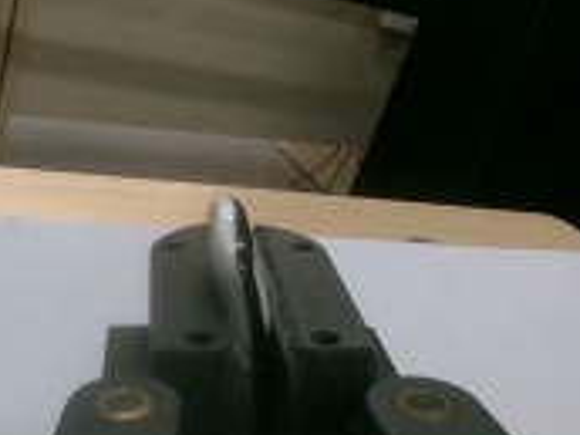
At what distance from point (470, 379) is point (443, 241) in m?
0.231

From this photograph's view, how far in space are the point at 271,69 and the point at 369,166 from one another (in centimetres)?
36.1

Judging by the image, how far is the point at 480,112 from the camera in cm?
162.0

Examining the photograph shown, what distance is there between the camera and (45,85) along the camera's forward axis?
1.483 m

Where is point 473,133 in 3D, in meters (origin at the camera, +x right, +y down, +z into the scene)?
(0.375, -0.176, 1.641)

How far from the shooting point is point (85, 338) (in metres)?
0.325

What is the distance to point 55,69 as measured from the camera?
58.06 inches

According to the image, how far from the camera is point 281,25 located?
1742 millimetres

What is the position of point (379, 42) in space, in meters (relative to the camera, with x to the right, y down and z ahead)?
(0.215, -0.446, 1.950)

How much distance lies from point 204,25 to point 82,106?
0.322 m

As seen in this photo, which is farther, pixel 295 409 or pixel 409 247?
pixel 409 247

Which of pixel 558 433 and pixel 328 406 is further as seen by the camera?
pixel 558 433

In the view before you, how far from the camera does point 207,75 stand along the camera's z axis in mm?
1701

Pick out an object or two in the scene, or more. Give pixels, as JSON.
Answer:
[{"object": "thin spoon handle", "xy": [224, 244]}]

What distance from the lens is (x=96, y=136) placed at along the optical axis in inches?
72.55

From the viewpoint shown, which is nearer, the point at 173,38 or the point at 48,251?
the point at 48,251

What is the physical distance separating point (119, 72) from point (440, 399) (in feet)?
5.178

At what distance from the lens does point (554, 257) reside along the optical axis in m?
0.644
